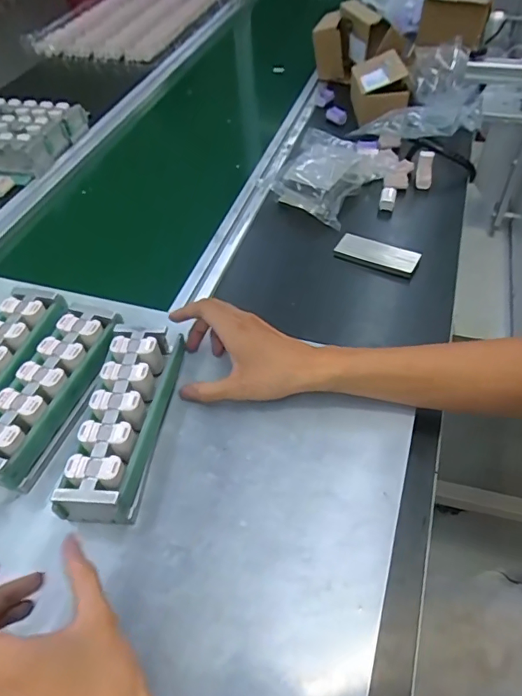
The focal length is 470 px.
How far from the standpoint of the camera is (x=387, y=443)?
43.8cm

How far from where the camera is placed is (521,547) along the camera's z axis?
1.11 meters

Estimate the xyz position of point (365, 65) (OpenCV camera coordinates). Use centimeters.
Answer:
(20.6, -54.4, 96.5)

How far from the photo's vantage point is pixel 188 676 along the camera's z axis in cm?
31.2

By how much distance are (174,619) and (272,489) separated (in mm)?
127

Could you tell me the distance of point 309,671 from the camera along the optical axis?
313 mm

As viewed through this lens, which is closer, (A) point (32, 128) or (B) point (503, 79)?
(B) point (503, 79)

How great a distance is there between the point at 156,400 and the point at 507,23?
1.68 metres

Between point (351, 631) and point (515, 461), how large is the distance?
1.05 metres

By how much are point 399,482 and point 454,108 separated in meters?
0.70

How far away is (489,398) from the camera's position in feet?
1.33

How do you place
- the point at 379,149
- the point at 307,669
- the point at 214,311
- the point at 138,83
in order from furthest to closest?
the point at 138,83
the point at 379,149
the point at 214,311
the point at 307,669

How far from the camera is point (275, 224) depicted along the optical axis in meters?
0.69

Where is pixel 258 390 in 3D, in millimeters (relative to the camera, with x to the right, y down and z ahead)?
(-1, 41, 441)

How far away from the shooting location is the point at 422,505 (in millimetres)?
417

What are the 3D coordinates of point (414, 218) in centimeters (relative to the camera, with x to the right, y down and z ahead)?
(22.8, -18.8, 71.1)

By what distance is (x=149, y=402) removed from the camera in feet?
1.50

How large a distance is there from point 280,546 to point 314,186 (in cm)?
51.1

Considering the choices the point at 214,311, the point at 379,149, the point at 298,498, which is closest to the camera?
the point at 298,498

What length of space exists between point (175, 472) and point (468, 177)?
0.67m

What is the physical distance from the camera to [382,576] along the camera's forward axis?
34.9 centimetres

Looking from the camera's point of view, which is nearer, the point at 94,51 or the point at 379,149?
the point at 379,149

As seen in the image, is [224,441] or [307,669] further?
[224,441]
